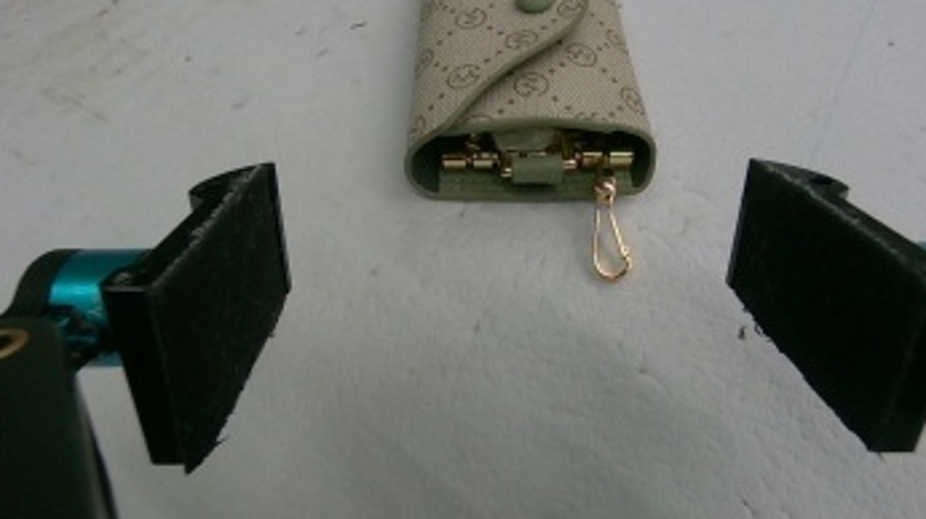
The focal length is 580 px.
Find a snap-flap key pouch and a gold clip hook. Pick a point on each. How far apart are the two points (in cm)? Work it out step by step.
Snap-flap key pouch: at (531, 129), depth ≈ 14.0 cm
Gold clip hook: at (606, 183), depth ≈ 14.8 cm
Gap across the image ≈ 2.3 cm
Depth gap = 14.8 - 14.0 = 0.8 cm
Total distance = √(gap across the image² + depth gap²) = √(2.3² + 0.8²) = 2.4 cm
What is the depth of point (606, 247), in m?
0.144
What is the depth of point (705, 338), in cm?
12.9
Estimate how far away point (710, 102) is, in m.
0.174
